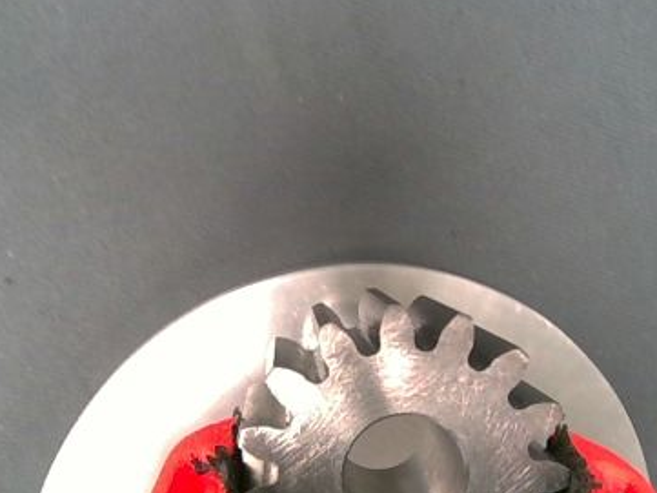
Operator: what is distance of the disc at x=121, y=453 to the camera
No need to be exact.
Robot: around 14 cm
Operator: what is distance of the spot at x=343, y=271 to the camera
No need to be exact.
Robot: around 15 cm
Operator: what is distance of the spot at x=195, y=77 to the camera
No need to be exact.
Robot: around 14 cm
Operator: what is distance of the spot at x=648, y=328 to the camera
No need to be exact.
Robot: around 17 cm
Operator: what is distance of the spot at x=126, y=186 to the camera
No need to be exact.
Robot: around 14 cm
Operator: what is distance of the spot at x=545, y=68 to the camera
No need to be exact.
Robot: around 16 cm
